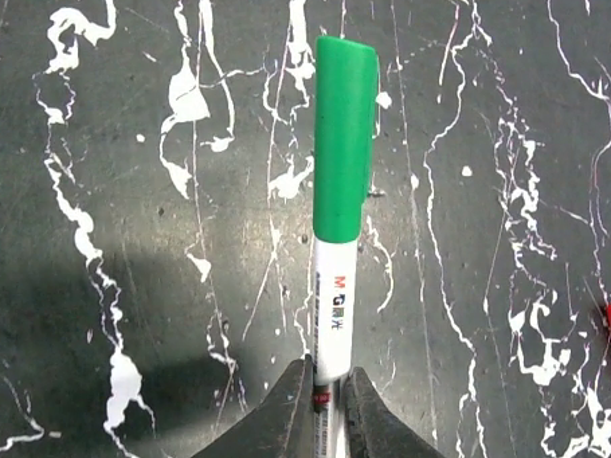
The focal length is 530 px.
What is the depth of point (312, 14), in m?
0.207
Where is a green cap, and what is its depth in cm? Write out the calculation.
Position in the image: (347, 63)
Endpoints: (343, 242), (346, 41)
Apparent size = √((346 − 343)² + (242 − 41)²) = 201 px
True size ≈ 3.7 cm
Depth = focal length × true size / apparent size = 530 × 3.7 / 201 = 9.8 cm
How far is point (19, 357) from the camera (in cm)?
18.0
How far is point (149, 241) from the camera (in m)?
0.192
